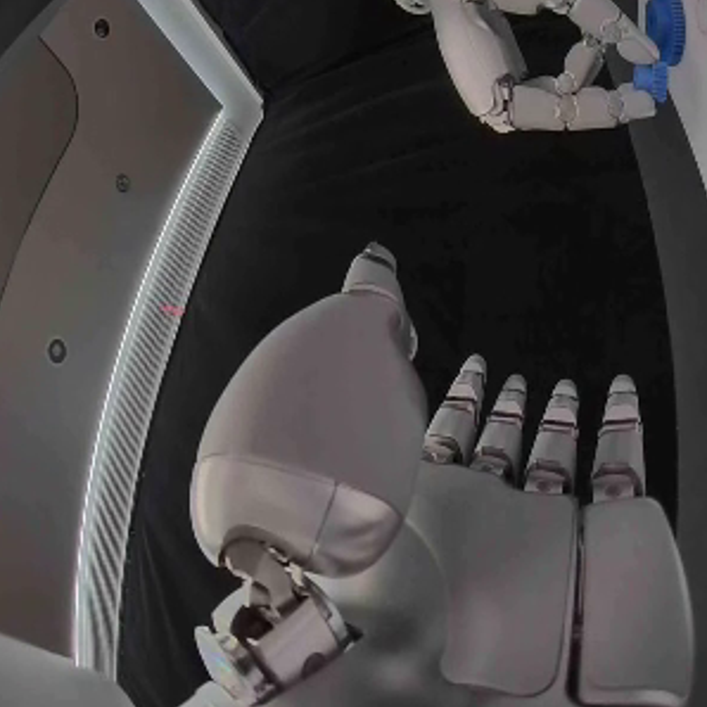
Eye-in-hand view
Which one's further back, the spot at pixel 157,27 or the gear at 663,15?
The more distant is the spot at pixel 157,27.
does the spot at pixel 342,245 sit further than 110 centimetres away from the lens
No
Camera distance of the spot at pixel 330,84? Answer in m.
Looks like 1.012 metres.
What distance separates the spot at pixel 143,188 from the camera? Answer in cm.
Looks like 102.0 centimetres.
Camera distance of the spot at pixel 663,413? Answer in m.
The spot at pixel 663,413 sits about 0.334 metres away.
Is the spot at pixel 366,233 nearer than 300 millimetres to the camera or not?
No
